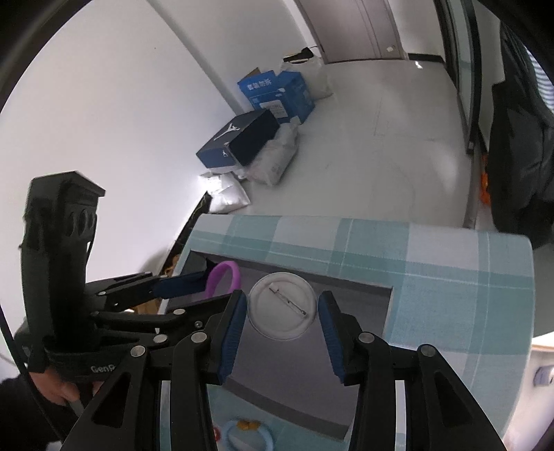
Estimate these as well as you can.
- I'd like the distance from the camera to the surface at x=212, y=132. No need to be exact. Tell me briefly.
- Estimated at 971 millimeters.
- Looking at this photo, would you say the surface at x=403, y=260 is nearer to the camera than the surface at x=117, y=133? Answer yes or no.
- yes
- distance the surface at x=302, y=130 and the surface at x=403, y=260
No need to be exact. Tell me briefly.
- Approximately 1102 millimeters.
- Calculate the distance from the surface at x=167, y=81 to the surface at x=180, y=188. No need to be exact. Tell me briefly.
- Around 550 millimeters, point to point.
- Depth to the surface at x=405, y=307, please. No need to be exact. Tell me briefly.
- It's roughly 148 millimeters from the lens.
- Where along the depth axis is the surface at x=167, y=81, counting from the camera? No need to be exact. Tell me briefly.
- Its depth is about 672 millimeters.
- The surface at x=212, y=132 and the surface at x=405, y=307: distance? No need to be exact. Tell me briefly.
- Straight line: 1129 millimeters.
